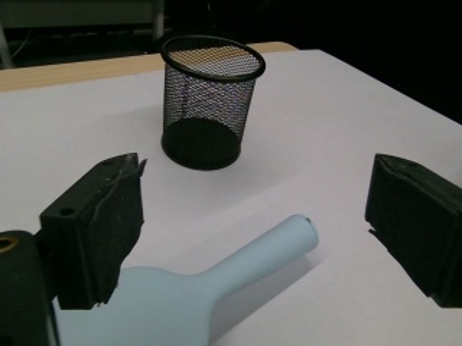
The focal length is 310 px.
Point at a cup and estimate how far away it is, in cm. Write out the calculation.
Location: (215, 67)
Edges: (212, 36), (212, 169)
Apparent size = 169 - 36 = 133 px
True size: about 12.7 cm
Distance from the camera = focal length * true size / apparent size = 310 * 12.7 / 133 = 29.6 cm
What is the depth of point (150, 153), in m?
0.310
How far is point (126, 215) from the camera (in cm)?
8.6
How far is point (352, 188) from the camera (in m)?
0.325
